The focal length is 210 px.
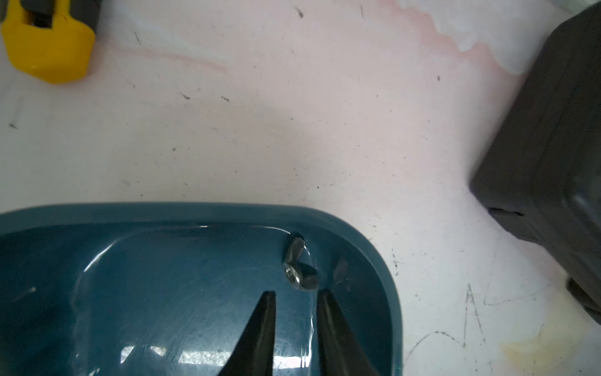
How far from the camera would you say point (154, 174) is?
0.406 feet

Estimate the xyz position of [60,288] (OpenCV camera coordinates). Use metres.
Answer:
(-0.118, 0.048, 0.104)

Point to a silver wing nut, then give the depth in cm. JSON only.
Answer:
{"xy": [293, 269], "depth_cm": 13.1}

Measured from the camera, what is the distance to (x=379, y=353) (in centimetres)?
9.2

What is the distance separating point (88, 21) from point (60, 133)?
0.184 feet

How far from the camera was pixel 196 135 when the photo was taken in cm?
12.9

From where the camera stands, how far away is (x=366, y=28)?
0.516ft

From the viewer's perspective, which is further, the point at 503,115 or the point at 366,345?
the point at 503,115

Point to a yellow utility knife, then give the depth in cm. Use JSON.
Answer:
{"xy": [49, 41], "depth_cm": 9.9}

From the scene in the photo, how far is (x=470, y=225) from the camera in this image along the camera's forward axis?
0.595 feet

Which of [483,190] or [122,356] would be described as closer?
[122,356]

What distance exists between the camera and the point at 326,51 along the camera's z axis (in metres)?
0.15

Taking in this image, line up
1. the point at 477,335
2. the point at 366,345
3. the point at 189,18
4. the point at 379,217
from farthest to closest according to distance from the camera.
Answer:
1. the point at 477,335
2. the point at 379,217
3. the point at 189,18
4. the point at 366,345

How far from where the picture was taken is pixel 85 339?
113mm

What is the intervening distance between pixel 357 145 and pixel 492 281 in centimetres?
17.2

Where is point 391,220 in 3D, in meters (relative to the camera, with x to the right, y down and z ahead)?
(0.073, 0.026, 0.162)

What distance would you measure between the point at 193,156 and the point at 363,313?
0.12m

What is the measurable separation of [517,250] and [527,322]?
6.6 cm

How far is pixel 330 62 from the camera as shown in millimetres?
150
